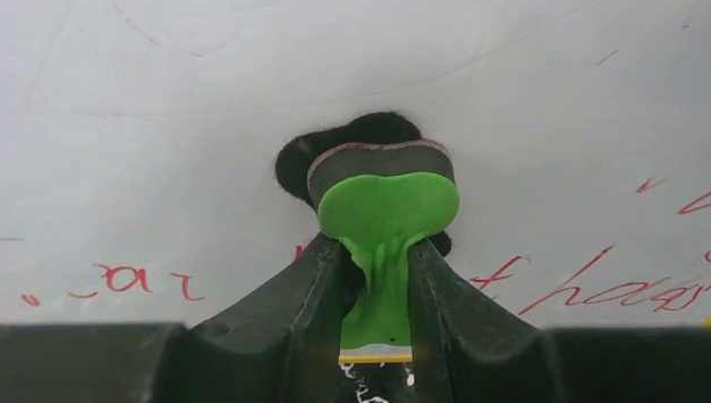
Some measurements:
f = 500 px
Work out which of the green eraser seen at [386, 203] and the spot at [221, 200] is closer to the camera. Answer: the green eraser seen at [386, 203]
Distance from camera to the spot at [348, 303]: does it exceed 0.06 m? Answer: yes
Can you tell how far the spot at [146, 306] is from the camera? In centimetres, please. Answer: ~19.1 cm
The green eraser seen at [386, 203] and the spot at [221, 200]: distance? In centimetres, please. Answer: ~5.3 cm
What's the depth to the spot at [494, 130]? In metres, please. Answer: ~0.125 m
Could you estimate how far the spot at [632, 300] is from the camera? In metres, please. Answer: ~0.200 m
